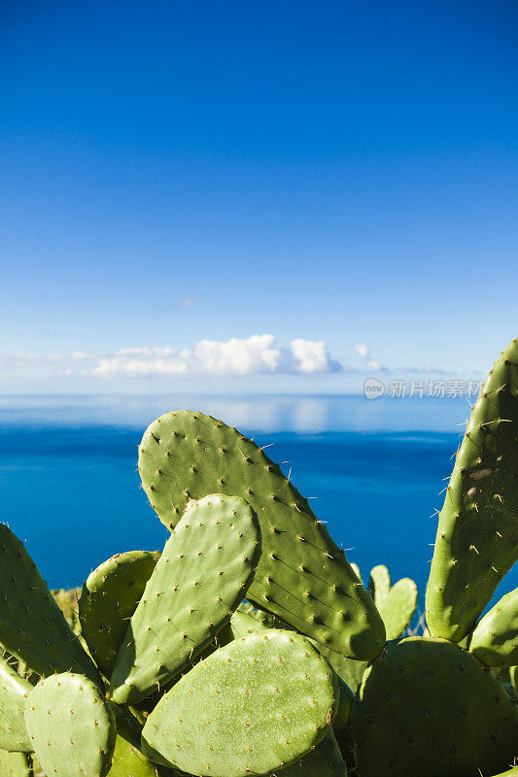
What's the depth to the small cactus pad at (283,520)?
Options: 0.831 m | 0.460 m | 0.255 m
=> 0.831 m
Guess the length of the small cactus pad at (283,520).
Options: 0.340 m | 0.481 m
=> 0.340 m
